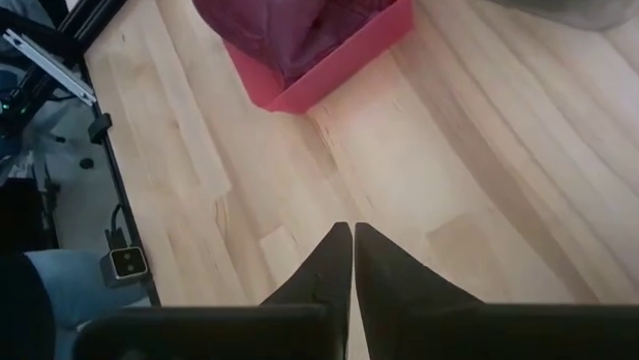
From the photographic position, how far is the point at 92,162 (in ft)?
6.729

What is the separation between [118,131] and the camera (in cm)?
56.2

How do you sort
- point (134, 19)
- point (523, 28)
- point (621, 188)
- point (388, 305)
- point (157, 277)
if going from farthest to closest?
point (134, 19), point (157, 277), point (523, 28), point (621, 188), point (388, 305)

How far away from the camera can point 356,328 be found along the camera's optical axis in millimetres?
350

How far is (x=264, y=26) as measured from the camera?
0.337 metres

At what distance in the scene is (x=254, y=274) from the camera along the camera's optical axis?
0.413 meters

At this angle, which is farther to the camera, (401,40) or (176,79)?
(176,79)

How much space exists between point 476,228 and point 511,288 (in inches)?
2.28

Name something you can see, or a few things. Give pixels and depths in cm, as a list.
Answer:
- table (355,162): 36.5 cm
- bin (334,68): 33.8 cm

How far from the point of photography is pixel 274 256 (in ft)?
1.321

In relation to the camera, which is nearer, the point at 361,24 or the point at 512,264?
the point at 512,264

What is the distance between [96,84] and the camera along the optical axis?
23.74 inches

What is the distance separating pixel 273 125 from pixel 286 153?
42mm

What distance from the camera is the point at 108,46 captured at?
59.7 cm

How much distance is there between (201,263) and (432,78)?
368 millimetres

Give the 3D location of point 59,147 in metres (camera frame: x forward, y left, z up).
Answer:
(2.225, 1.741, 0.218)

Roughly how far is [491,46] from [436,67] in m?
0.051

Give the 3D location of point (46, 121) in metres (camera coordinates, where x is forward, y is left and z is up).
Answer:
(2.220, 1.826, 0.390)
